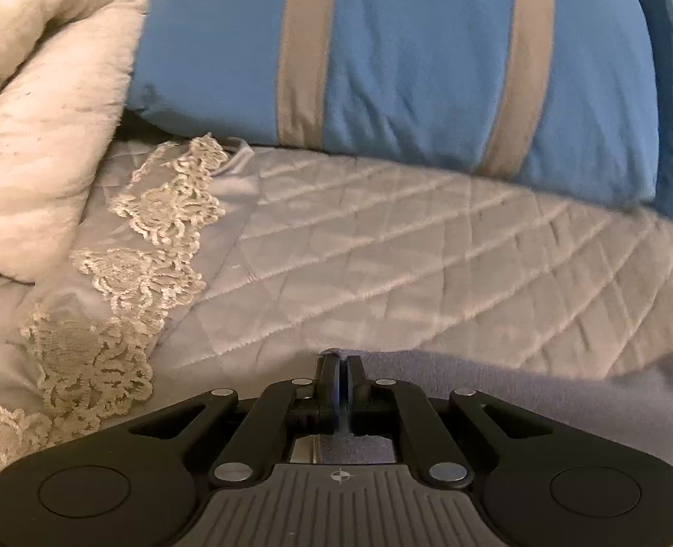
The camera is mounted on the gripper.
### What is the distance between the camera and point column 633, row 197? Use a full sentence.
Point column 633, row 197 appears at a camera distance of 291 millimetres.

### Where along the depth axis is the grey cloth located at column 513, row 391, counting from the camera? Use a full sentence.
From the viewpoint of this photo, the grey cloth located at column 513, row 391 is 162 millimetres away.

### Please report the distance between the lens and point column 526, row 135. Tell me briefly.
Point column 526, row 135 sits 293 millimetres from the camera.

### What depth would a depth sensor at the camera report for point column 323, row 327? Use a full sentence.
In this image, the depth of point column 323, row 327 is roughly 201 millimetres.

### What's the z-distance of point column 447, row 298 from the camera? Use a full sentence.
Point column 447, row 298 has a depth from the camera of 220 millimetres.

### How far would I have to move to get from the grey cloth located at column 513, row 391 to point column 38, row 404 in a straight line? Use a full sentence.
In the real scene, the grey cloth located at column 513, row 391 and point column 38, row 404 are separated by 244 millimetres, point to point.

